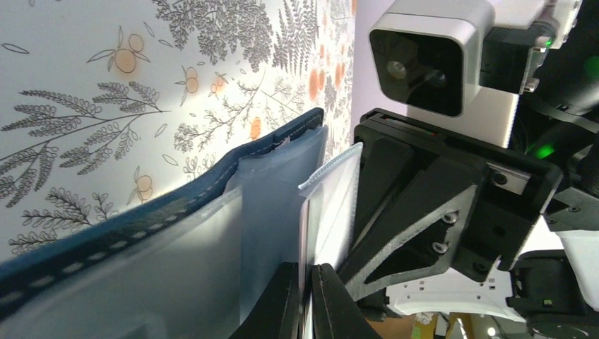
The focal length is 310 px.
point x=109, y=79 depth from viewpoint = 13 cm
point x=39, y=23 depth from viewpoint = 11 cm
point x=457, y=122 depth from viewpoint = 15 cm
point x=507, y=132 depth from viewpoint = 14 cm
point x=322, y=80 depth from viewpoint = 45 cm
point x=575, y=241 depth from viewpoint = 25 cm
